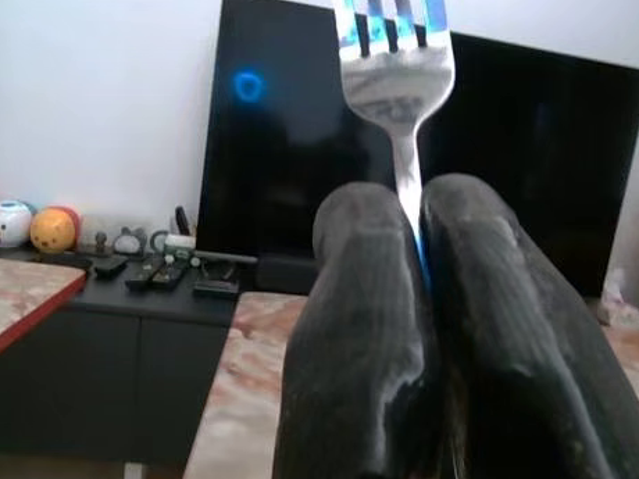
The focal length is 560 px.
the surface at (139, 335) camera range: 1017 millimetres
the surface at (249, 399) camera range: 466 millimetres
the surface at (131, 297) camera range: 1069 millimetres
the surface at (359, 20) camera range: 110 millimetres
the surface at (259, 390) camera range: 481 millimetres
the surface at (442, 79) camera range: 107 millimetres
